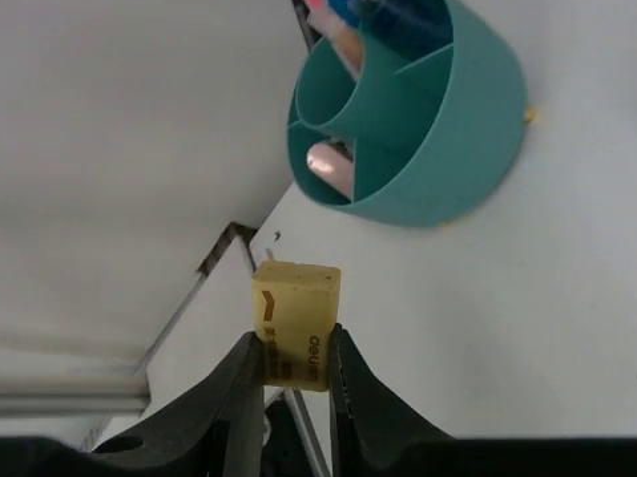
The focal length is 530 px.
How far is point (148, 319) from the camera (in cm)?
69.4
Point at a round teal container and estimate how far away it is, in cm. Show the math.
Location: (467, 136)
Edge pixels: (322, 204), (488, 28)
Size in the image = √((488 - 322)² + (204 - 28)²) = 242 px
Physical size ≈ 14.3 cm
Distance from the camera = focal length × physical size / size in the image = 530 × 14.3 / 242 = 31.3 cm
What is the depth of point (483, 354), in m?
0.339
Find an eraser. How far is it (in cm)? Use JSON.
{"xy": [295, 295], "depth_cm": 13.3}
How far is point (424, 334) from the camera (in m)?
0.377
